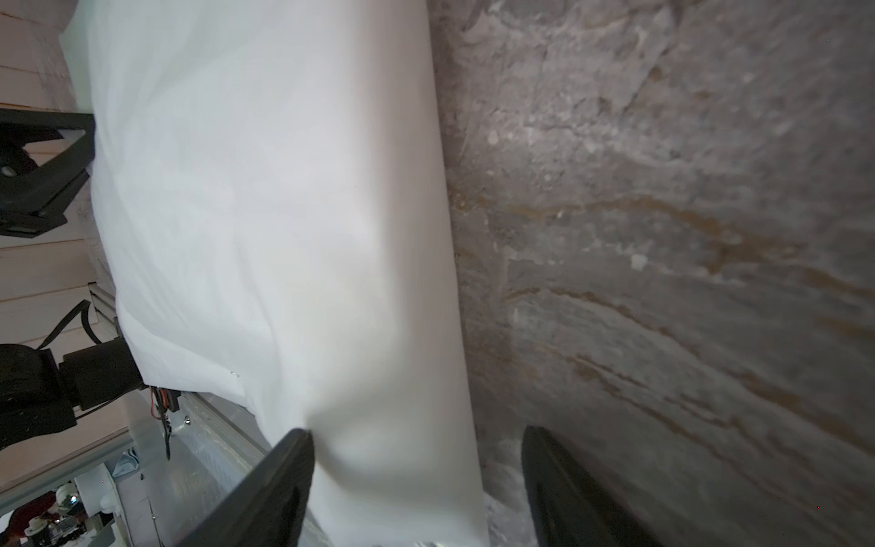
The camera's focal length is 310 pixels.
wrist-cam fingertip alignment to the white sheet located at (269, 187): 38 mm left / 72 mm up
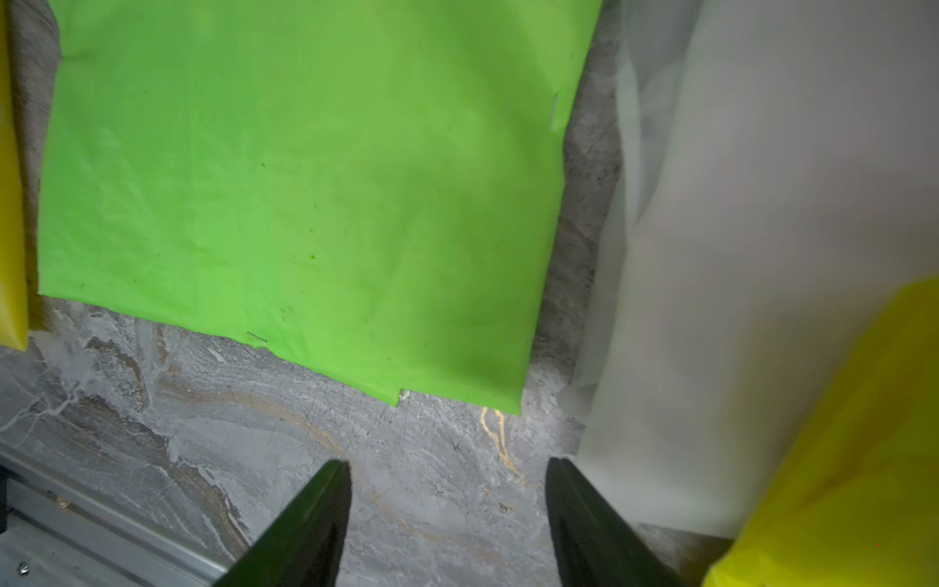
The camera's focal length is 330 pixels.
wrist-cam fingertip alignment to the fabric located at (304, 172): 61 mm left / 69 mm up
